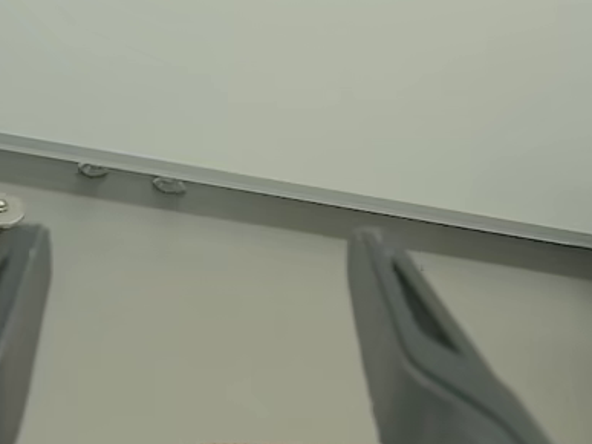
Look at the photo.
point (520, 273) compared to point (323, 120), nearer:
Point (323, 120).
measured depth of point (575, 368):
34.0 inches.
camera range to point (299, 166):
32.7 inches.
point (523, 109) farther than point (61, 29) by:
4.8 inches.
distance point (533, 49) to point (575, 368):
13.6 inches.
depth to point (533, 49):
30.7 inches.
point (323, 120) → point (61, 29) length:
11.2 inches.
